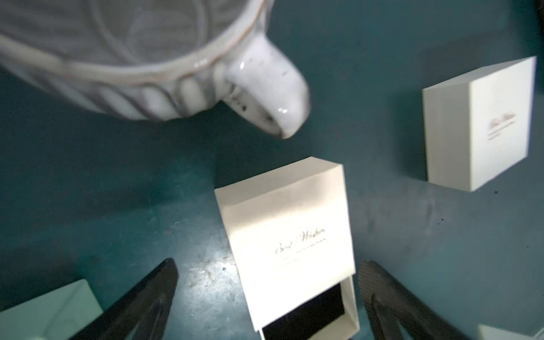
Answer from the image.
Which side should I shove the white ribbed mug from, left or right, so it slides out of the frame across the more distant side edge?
left

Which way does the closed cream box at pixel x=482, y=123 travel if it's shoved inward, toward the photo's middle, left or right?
left

